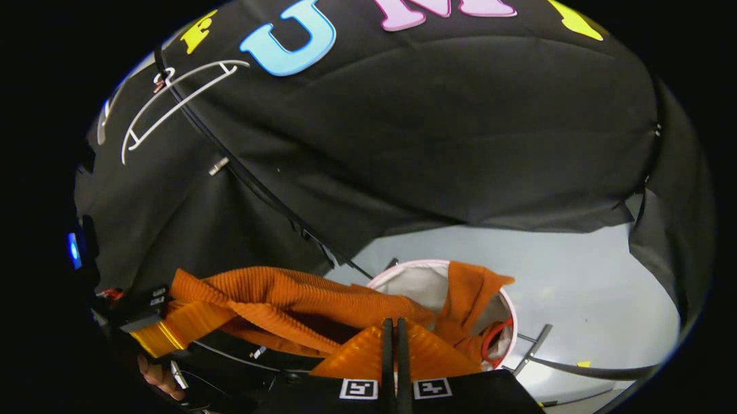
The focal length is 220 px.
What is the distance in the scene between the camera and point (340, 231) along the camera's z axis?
1083 millimetres

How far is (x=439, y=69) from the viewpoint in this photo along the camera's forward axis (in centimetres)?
42.5

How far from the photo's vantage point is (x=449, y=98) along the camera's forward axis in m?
0.481

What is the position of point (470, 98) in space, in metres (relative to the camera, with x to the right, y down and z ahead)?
(0.251, -0.331, 0.459)

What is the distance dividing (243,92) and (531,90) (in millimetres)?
892

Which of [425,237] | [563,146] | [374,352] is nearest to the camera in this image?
[374,352]

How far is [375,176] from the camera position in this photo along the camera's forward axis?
79.2 centimetres

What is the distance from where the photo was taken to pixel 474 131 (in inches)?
20.98

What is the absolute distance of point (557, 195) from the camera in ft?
1.824

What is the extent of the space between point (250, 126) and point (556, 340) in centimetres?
130.6

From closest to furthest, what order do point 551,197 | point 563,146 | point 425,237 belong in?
1. point 563,146
2. point 551,197
3. point 425,237

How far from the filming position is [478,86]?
42.1cm

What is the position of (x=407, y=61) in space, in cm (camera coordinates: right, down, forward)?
(8.2, -42.5, 43.2)

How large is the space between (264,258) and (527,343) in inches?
48.13

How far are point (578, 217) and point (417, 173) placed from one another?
64.0 cm

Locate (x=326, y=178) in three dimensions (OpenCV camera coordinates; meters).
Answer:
(-0.171, -0.130, 0.861)

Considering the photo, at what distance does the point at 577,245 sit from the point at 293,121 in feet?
3.595

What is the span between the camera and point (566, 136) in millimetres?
400

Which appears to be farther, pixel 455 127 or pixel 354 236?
pixel 354 236

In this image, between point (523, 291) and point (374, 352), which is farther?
point (523, 291)

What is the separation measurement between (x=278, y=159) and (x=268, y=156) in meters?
0.049

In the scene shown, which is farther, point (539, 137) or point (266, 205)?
point (266, 205)

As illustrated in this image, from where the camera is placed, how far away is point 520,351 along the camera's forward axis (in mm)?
371
